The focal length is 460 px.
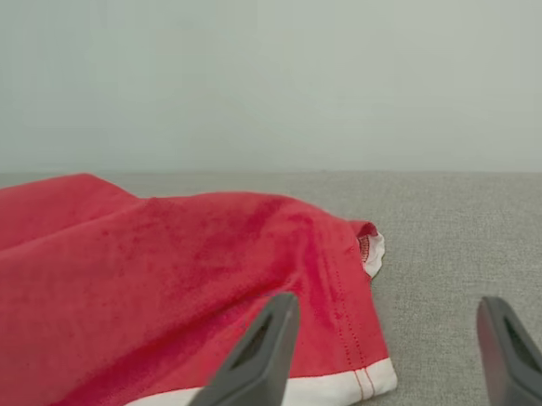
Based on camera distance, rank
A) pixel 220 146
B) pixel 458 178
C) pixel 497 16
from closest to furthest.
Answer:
1. pixel 458 178
2. pixel 497 16
3. pixel 220 146

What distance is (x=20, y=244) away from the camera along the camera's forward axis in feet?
0.66

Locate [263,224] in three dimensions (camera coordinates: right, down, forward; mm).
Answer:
(-3, 11, 225)

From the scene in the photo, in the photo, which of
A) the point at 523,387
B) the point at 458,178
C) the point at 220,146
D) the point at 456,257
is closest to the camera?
the point at 523,387

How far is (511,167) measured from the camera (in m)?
0.52

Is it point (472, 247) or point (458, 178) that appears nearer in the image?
point (472, 247)

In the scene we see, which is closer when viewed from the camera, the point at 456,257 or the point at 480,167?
the point at 456,257

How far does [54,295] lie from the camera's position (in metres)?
0.19

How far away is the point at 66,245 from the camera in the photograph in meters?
0.20

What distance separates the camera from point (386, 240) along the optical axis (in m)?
0.28

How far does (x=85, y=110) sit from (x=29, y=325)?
1.774ft

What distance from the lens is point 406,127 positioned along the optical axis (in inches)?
21.26

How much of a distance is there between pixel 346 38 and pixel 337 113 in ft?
0.29

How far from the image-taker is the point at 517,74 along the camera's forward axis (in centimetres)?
46.0

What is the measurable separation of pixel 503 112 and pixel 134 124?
471 mm

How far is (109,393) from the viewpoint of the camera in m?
0.20

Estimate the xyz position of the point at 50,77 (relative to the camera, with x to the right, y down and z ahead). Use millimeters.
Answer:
(-271, -156, 676)

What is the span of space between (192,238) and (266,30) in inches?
15.39

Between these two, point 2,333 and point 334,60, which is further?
point 334,60

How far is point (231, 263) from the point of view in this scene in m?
0.21

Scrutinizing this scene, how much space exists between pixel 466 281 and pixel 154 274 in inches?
6.05

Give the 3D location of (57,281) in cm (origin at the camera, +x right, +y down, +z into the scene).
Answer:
(-7.8, 3.1, 19.4)
